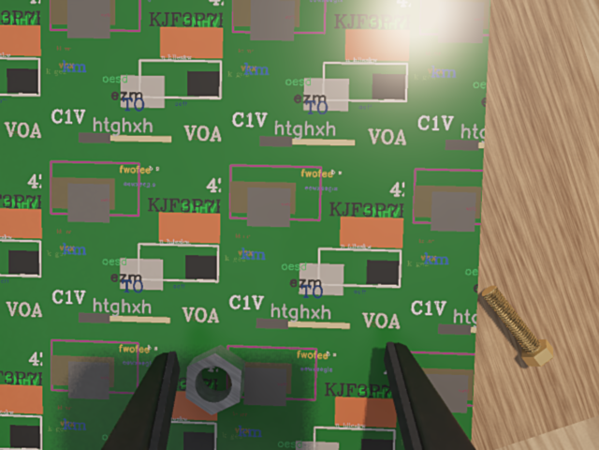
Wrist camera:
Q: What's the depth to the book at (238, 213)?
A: The depth of the book at (238, 213) is 5.7 in.
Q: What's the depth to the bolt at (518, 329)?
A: The depth of the bolt at (518, 329) is 6.5 in.
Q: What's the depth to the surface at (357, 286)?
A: The depth of the surface at (357, 286) is 5.7 in.
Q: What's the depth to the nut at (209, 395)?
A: The depth of the nut at (209, 395) is 5.6 in.
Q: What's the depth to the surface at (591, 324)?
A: The depth of the surface at (591, 324) is 6.8 in.
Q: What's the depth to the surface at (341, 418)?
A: The depth of the surface at (341, 418) is 5.8 in.
